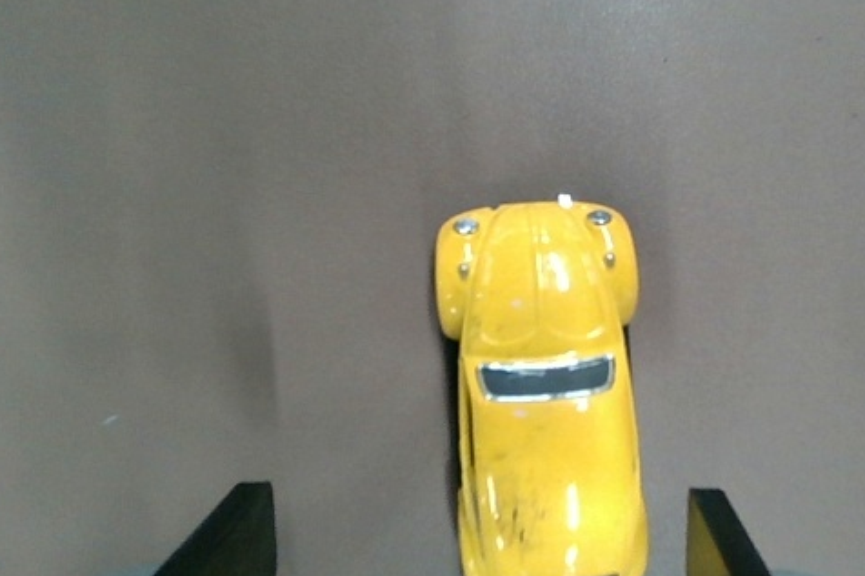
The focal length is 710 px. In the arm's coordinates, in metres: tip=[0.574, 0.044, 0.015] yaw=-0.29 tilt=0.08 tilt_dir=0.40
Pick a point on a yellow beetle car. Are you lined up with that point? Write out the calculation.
Yellow beetle car: pixel (535, 278)
Going straight down, the gripper lands at: (487, 502)
Offset right in the picture ~ 0.011 m
Offset up in the picture ~ 0.053 m
Picture right, in the arm's axes = (cos(yaw), sin(yaw)) = (cos(-0.29), sin(-0.29)) = (0.958, -0.286)
Picture up, in the arm's axes = (-sin(yaw), cos(yaw)) = (0.286, 0.958)
Move = offset right * picture right + offset up * picture up = 0.011 * (0.958, -0.286) + 0.053 * (0.286, 0.958) = (0.026, 0.048) m
New position = tip + move = (0.574, 0.044) + (0.026, 0.048) = (0.600, 0.092) m
Length of the move = sqrt(0.026**2 + 0.048**2) = 0.055 m
Lined up (within 0.02 m)? 0.055 >= 0.02, so no
